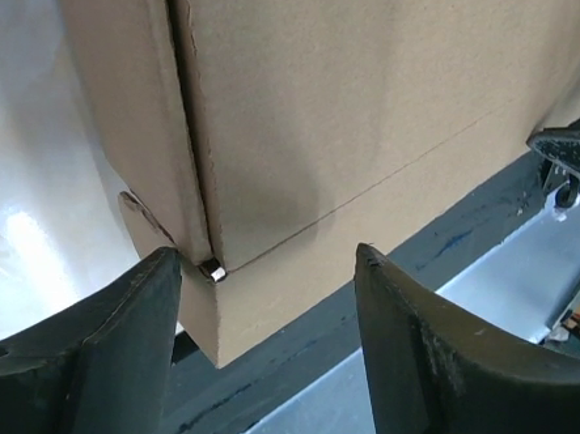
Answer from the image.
Query: Roughly how far is the spot at (128, 22) from the spot at (164, 216) in the actual scene? Roughly is fine.
Result: approx. 2 inches
Query: Roughly how far is the spot at (80, 280) from the spot at (228, 213) in the actual scene? Roughly is fine.
Result: approx. 4 inches
Query: Roughly how far is the spot at (241, 116) from the spot at (487, 16) in the actual scene? Roughly is fine.
Result: approx. 4 inches
Query: Am I right that the spot at (241, 116) is closer to the camera than the spot at (164, 216), or not?
Result: yep
Query: Give the depth of the spot at (487, 16) relative to the camera. Roughly is fine.
Result: approx. 6 inches
Query: Estimate how far from the lens the spot at (128, 22) is. Roughly is fine.
Result: approx. 4 inches
